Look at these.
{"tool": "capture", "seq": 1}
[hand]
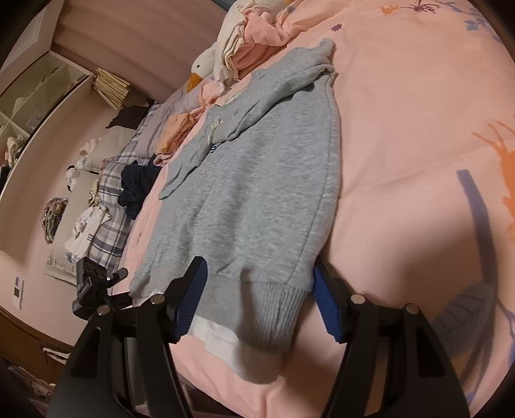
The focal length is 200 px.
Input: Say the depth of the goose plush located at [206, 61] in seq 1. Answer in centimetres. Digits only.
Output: 74.6
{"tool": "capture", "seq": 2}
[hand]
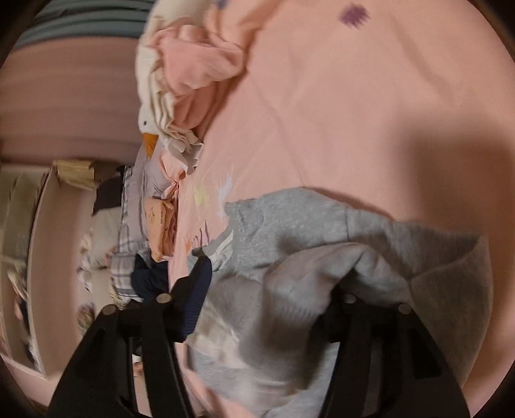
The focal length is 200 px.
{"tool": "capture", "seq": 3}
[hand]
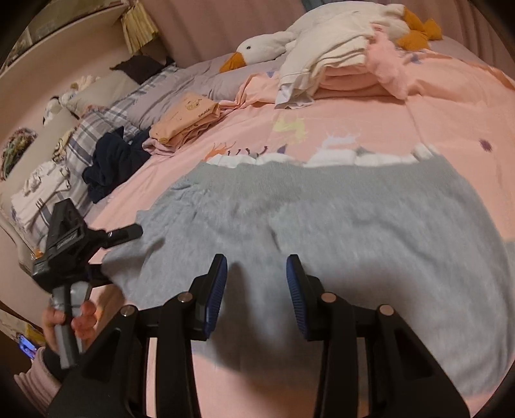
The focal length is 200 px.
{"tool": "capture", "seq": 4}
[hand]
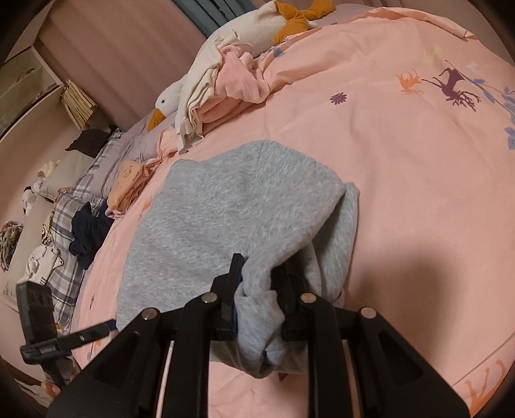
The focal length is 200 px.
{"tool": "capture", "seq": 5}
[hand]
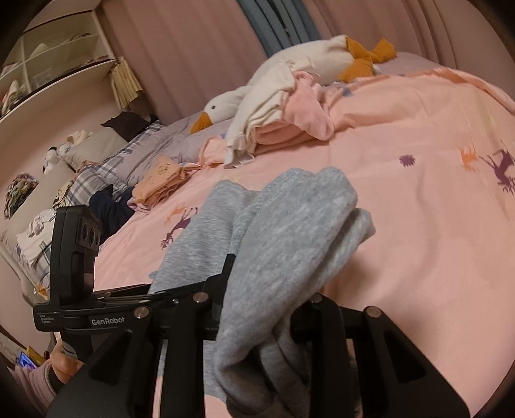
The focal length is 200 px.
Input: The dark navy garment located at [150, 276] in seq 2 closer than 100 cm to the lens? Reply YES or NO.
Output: YES
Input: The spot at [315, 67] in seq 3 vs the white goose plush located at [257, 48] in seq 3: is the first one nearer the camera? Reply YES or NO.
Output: YES
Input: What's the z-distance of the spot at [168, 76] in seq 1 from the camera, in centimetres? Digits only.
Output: 122.4
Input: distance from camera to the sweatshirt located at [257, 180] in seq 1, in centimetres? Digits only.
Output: 18.9
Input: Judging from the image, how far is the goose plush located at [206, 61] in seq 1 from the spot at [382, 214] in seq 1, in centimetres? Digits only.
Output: 103.8
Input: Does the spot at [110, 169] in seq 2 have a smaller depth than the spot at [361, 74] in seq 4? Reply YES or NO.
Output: NO
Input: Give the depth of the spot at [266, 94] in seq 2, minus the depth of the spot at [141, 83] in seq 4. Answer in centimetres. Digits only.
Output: -82.7
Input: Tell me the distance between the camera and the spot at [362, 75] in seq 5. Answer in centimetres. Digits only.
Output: 43.4
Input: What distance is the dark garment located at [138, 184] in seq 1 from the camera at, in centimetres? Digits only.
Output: 68.5
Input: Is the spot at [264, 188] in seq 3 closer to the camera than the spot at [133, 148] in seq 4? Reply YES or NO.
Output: YES
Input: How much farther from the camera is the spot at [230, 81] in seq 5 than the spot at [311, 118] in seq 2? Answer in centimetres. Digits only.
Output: 98.1
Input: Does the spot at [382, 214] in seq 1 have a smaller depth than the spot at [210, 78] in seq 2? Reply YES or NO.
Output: YES
